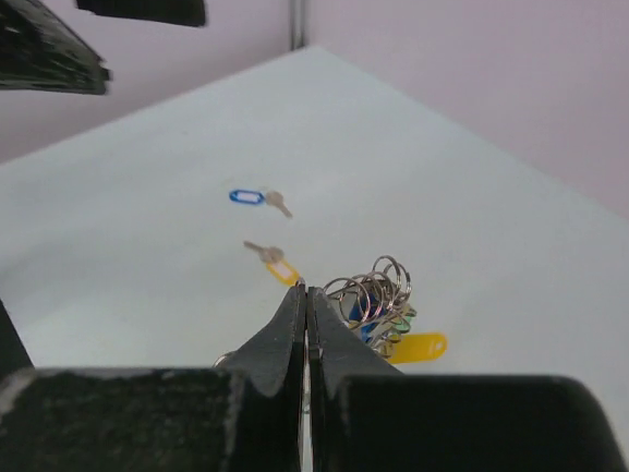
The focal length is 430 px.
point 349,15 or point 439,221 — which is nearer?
point 439,221

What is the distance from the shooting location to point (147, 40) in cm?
72.3

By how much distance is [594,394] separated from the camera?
1.412 ft

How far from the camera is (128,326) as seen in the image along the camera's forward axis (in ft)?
1.511

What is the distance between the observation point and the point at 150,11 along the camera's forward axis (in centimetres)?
22.4

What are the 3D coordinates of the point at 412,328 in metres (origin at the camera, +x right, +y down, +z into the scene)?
(0.109, 0.103, 0.473)

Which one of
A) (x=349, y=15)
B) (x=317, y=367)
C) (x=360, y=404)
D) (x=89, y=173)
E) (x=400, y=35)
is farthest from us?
(x=349, y=15)

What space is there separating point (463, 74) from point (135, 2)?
0.581 m

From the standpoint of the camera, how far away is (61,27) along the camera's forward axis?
0.479 feet

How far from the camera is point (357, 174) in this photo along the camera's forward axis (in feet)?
2.098

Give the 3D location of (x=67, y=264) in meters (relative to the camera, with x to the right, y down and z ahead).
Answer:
(-0.302, 0.035, 0.512)

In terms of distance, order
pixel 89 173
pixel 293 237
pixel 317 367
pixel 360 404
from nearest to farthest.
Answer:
pixel 360 404, pixel 317 367, pixel 293 237, pixel 89 173

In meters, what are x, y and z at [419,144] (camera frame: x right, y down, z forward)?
(0.169, -0.148, 0.694)

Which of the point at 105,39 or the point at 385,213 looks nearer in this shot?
the point at 385,213

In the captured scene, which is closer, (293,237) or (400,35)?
(293,237)

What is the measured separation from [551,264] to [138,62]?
0.713 metres

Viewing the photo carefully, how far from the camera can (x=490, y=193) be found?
622 mm

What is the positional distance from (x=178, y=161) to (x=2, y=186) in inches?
9.65

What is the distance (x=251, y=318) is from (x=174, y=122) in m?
0.400

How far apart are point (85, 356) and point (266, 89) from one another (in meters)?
0.546

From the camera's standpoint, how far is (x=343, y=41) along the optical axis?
0.844 m

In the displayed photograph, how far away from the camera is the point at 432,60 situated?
0.713 metres

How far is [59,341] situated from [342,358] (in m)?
0.464
